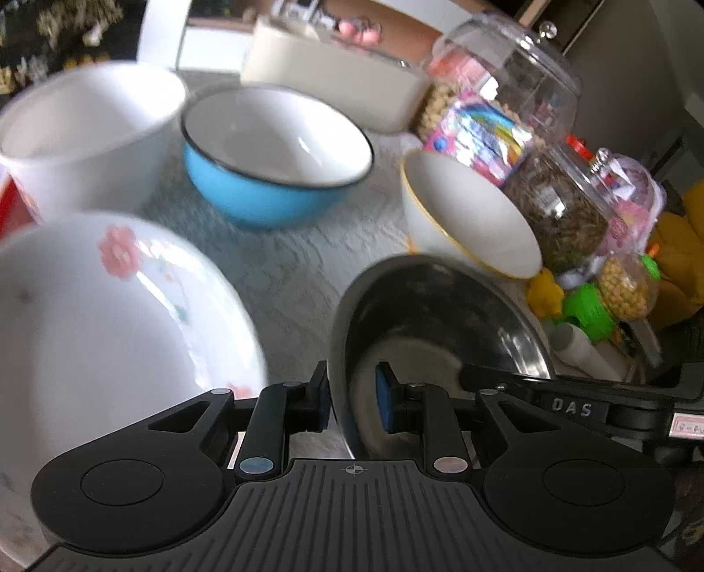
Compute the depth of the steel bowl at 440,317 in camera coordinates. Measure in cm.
20.8

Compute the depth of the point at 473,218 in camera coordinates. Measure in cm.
32.0

